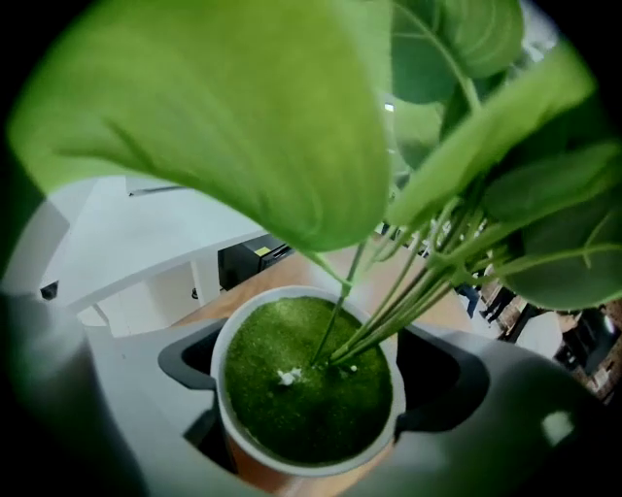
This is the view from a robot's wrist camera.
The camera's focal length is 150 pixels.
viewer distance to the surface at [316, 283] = 24.9 centimeters
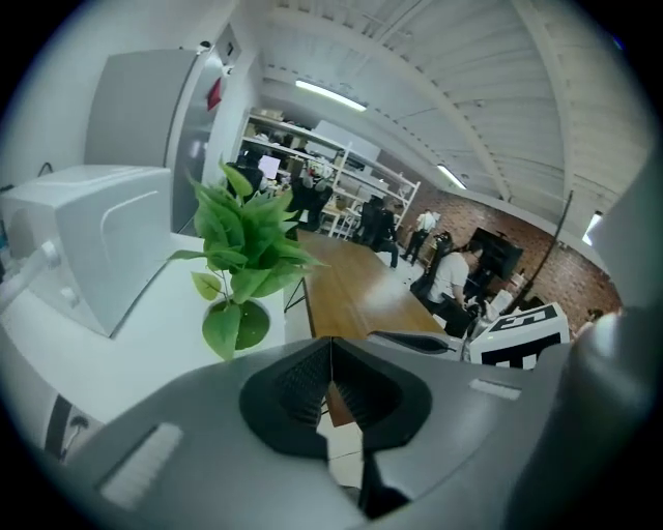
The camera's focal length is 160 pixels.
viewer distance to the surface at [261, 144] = 230.3 centimeters
